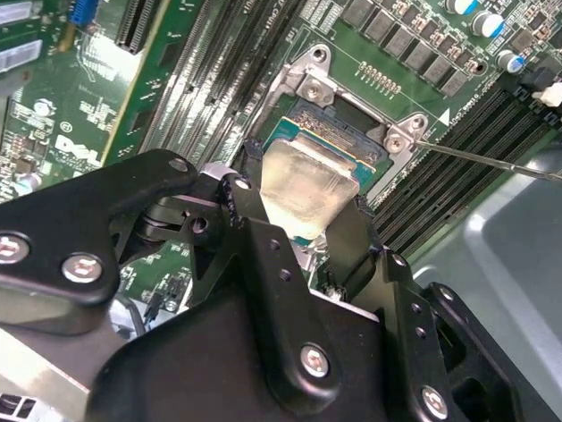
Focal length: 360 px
The actual distance between pixel (509, 411) and pixel (462, 98) is close to 12.6 centimeters.
Looking at pixel (462, 98) and pixel (140, 277), what sits nearer the lens is pixel (462, 98).
Along the camera's viewing axis, pixel (509, 411) is 7.9 centimeters out.
The Euclidean distance from pixel (546, 313) to pixel (437, 60) measures 11.2 centimeters.
In this image, the depth of pixel (546, 313) is roughly 14.5 centimeters.
In the comparison between pixel (455, 81) and pixel (263, 207), the closer to the camera is pixel (263, 207).
The z-distance from the camera to pixel (437, 60) is 14.1 centimeters.
